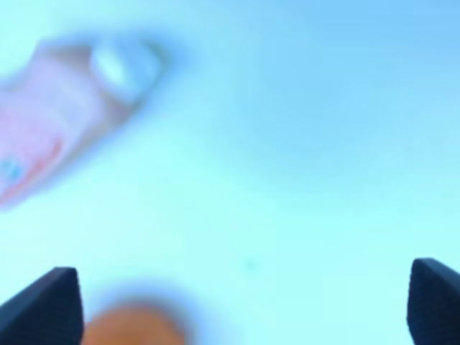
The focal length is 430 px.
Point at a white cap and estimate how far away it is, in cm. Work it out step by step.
Position in the image: (126, 66)
Opposite edges: (95, 44), (151, 87)
Size in the image = sqrt((151 - 95)^2 + (87 - 44)^2) = 71 px
Physical size: about 3.4 cm
Distance = focal length * physical size / size in the image = 430 * 3.4 / 71 = 20.6 cm
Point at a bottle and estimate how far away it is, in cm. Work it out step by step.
Position in the image: (77, 91)
Opposite edges: (28, 62), (88, 145)
Size in the image = sqrt((88 - 28)^2 + (145 - 62)^2) = 102 px
Physical size: about 5.0 cm
Distance = focal length * physical size / size in the image = 430 * 5.0 / 102 = 21.1 cm
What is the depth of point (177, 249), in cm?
23.7
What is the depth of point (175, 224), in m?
0.234
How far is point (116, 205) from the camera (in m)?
0.233
